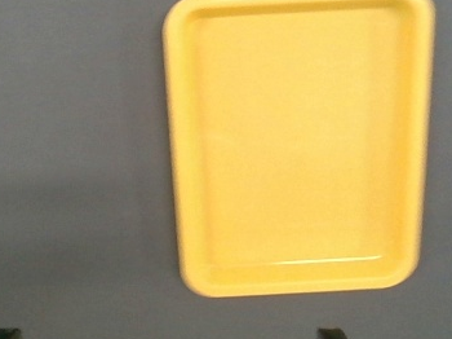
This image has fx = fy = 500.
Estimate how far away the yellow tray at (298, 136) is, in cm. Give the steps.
Real span ≈ 27.1 cm
Opposite edges: (171, 147), (428, 133)
Span in the image = √((428 - 171)² + (147 - 133)²) = 257 px
Distance from the camera = focal length × real span / span in the image = 500 × 27.1 / 257 = 52.7 cm
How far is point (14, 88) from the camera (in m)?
0.547
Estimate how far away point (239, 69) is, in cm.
53.4
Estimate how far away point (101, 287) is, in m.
0.614
